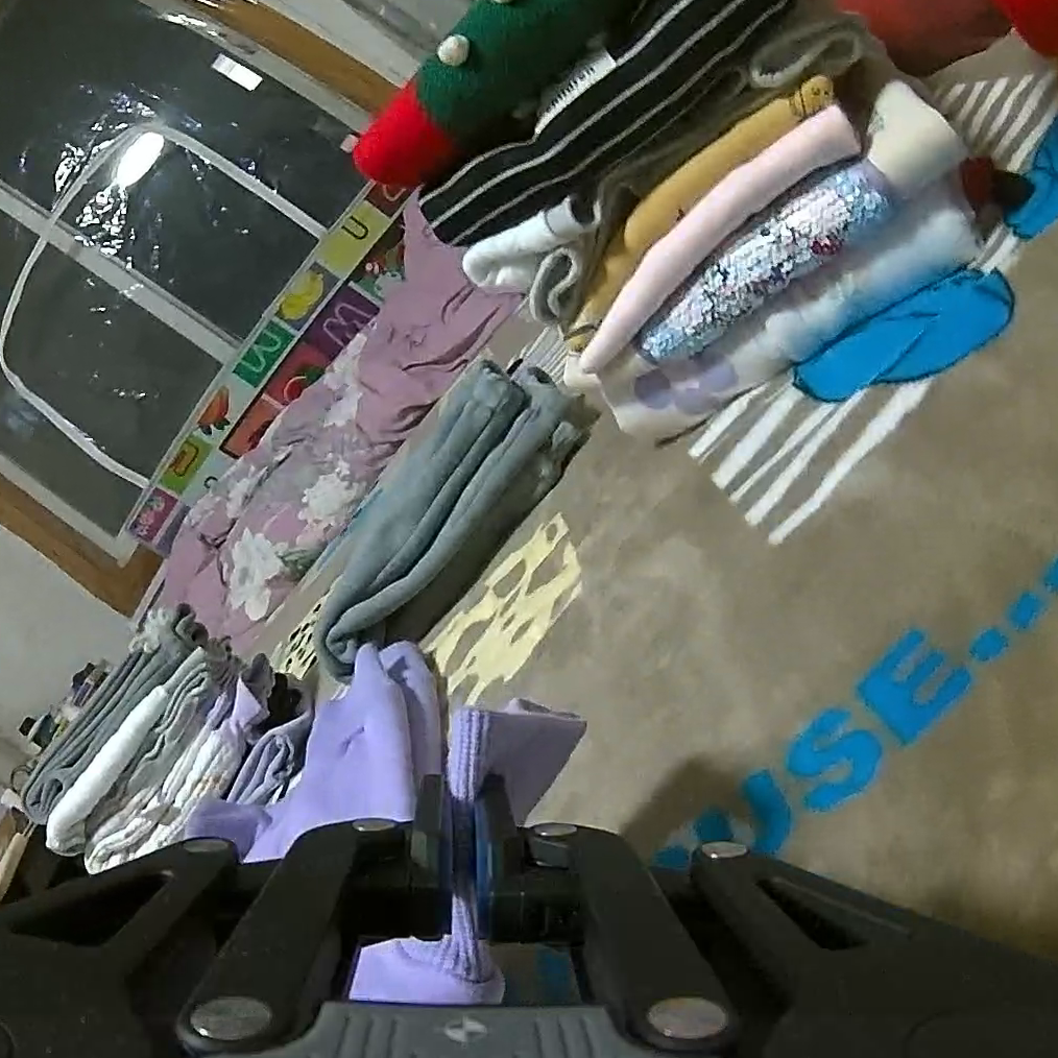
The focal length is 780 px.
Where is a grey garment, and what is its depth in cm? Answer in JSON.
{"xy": [500, 443], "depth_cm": 51.2}
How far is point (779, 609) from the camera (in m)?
0.23
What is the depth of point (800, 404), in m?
0.28
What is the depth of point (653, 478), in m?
0.37
